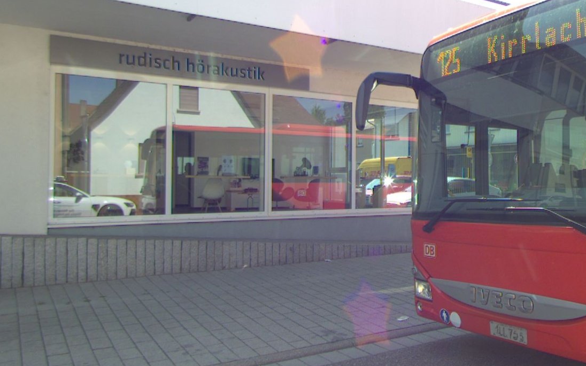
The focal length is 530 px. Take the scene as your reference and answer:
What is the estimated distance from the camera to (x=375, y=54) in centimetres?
914

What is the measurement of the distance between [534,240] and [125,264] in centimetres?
599

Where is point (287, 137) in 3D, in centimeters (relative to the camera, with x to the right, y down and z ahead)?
(-11, -127, 1528)

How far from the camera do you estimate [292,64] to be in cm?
1019

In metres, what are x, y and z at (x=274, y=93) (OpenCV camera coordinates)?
(-0.33, -1.67, 10.19)

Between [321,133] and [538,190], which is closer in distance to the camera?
[538,190]

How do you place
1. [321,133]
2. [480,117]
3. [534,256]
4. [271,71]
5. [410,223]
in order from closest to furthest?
[534,256], [480,117], [410,223], [271,71], [321,133]

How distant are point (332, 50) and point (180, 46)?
8.45 feet

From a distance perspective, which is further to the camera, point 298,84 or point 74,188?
point 74,188

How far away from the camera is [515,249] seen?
377cm

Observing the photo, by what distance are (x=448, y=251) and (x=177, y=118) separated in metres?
10.6

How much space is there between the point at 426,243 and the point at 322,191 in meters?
11.2

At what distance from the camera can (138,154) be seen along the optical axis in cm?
1347

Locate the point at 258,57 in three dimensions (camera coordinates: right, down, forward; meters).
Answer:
(-0.61, -2.22, 9.75)

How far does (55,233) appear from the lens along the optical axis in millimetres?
8420

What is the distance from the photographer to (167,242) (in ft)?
26.8

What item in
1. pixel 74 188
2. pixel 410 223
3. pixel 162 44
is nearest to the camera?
pixel 410 223

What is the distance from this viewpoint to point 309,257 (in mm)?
9244

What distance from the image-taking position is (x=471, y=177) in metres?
5.59

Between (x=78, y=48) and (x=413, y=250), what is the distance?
6239mm

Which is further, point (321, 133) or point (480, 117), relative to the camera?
point (321, 133)

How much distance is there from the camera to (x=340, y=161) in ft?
52.6

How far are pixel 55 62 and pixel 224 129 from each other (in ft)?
20.7
